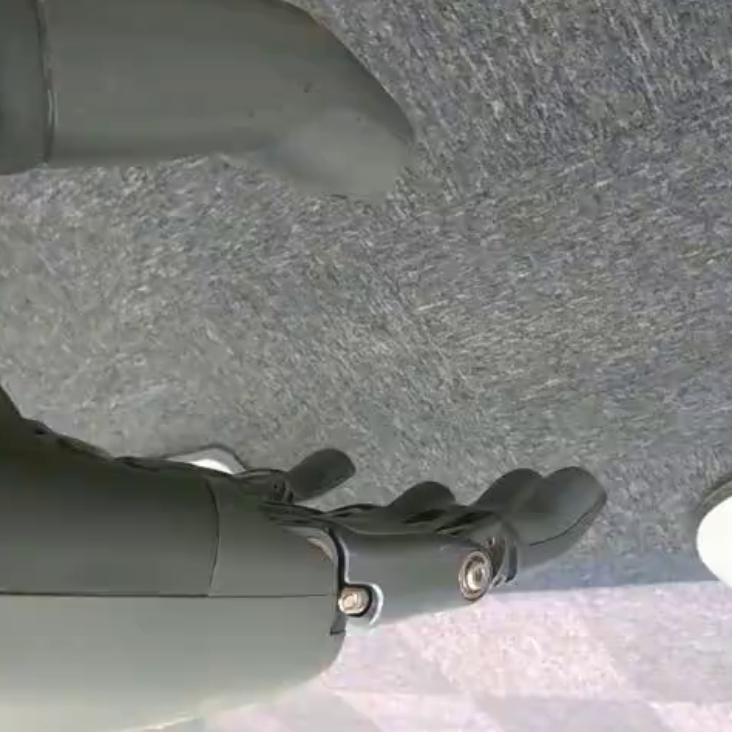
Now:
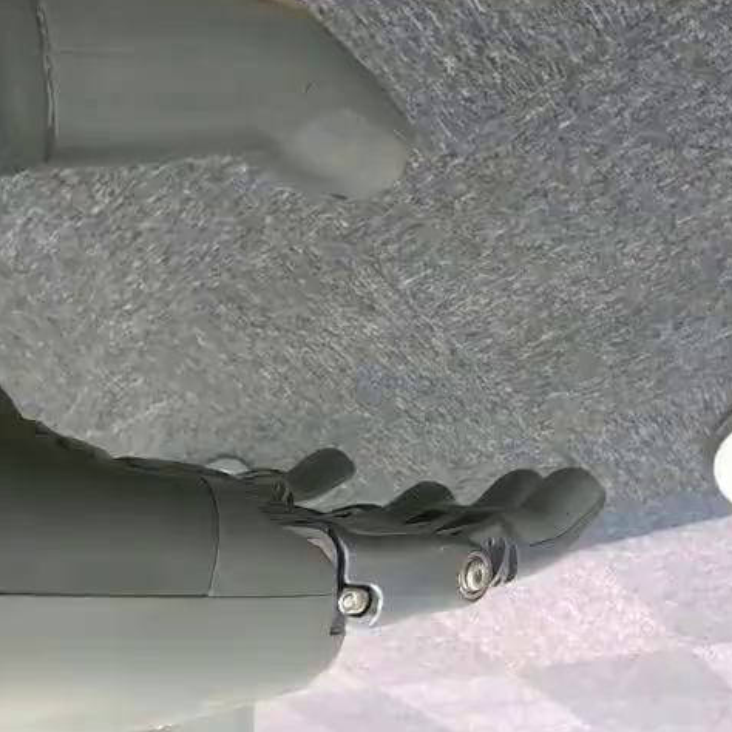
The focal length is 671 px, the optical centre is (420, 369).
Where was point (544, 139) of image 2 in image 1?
[579, 194]
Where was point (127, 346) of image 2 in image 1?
[136, 327]
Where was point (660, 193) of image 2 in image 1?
[684, 264]
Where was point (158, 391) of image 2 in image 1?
[159, 374]
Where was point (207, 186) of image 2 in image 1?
[239, 186]
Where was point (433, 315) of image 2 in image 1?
[443, 345]
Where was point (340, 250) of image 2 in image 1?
[361, 269]
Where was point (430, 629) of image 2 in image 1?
[393, 643]
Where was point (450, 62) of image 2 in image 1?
[497, 106]
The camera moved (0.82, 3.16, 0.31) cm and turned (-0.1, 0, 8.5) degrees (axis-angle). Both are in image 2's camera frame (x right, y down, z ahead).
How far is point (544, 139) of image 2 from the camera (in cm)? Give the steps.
In image 1: (579, 194)
Lens distortion: small
Corrected for the turn = (579, 194) rotated by (0.1, 0, -8.5) degrees = (551, 171)
Parallax in y = 171 - 139 = 32 px
Pixels from centre = 171 - 369 = -198 px
Depth = (focal length · move down - pixels from centre · move ahead) / parallax = (671 · 3.16 - (-198) · 0.31) / 32 = (2120.36 - (-61.38)) / 32 = 2181.74 / 32 = 68.2 cm
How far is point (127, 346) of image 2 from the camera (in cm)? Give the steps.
In image 1: (136, 327)
Lens distortion: small
Corrected for the turn = (136, 327) rotated by (0.1, 0, -8.5) degrees = (133, 368)
Parallax in y = 368 - 346 = 22 px
Pixels from centre = 368 - 369 = -1 px
Depth = (focal length · move down - pixels from centre · move ahead) / parallax = (671 · 3.16 - (-1) · 0.31) / 22 = (2120.36 - (-0.31)) / 22 = 2120.67 / 22 = 96.4 cm
